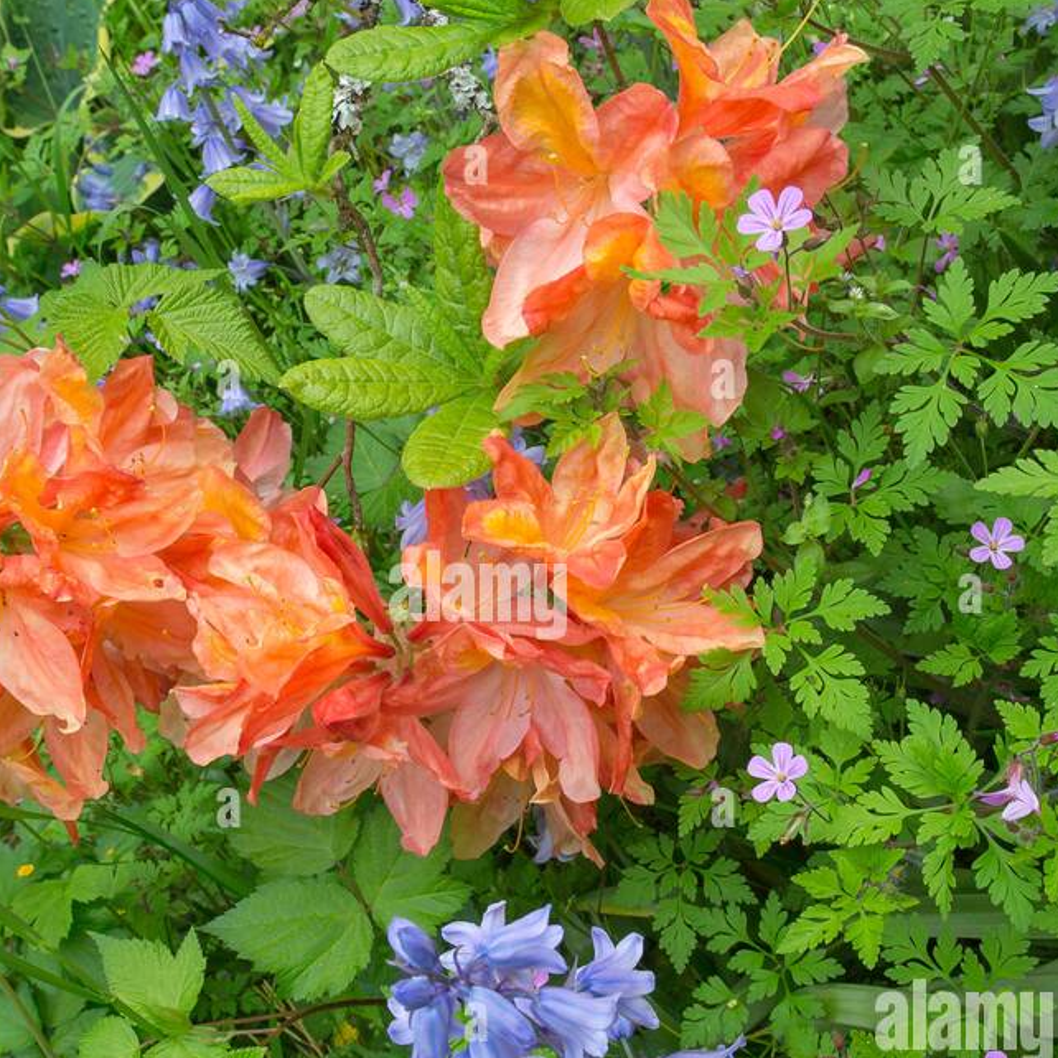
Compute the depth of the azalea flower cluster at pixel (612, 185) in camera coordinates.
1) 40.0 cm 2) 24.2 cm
1) 40.0 cm
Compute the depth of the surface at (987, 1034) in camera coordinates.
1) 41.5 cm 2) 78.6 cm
1) 41.5 cm
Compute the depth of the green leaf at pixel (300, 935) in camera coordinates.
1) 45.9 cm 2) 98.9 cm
1) 45.9 cm
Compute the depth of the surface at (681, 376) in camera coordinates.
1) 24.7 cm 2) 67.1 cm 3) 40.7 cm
3) 40.7 cm
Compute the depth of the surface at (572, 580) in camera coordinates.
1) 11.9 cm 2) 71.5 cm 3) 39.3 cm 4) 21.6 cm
3) 39.3 cm
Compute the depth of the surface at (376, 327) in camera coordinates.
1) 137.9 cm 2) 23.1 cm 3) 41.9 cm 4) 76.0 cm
3) 41.9 cm
